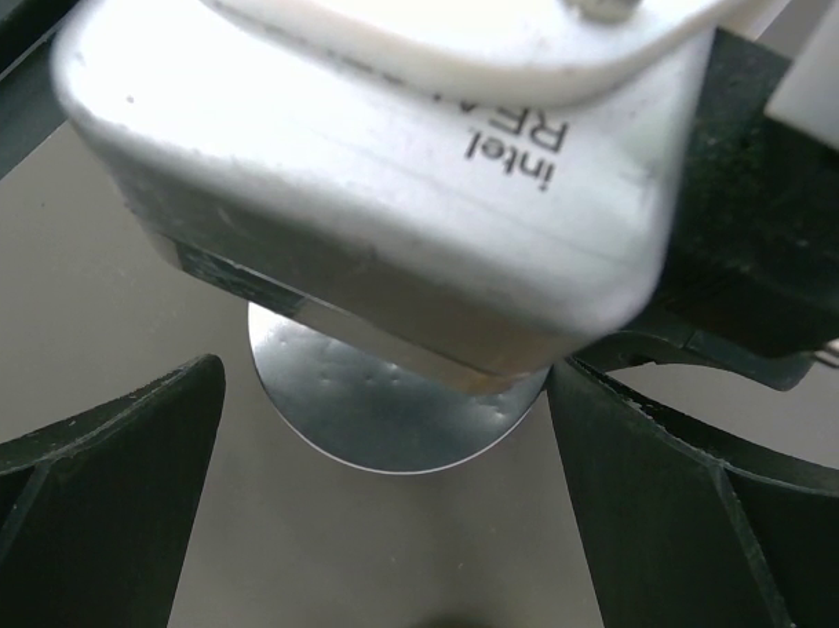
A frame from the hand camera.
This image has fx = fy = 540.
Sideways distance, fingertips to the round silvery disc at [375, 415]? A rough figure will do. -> 2 mm left
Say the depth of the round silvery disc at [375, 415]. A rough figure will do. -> 137 mm
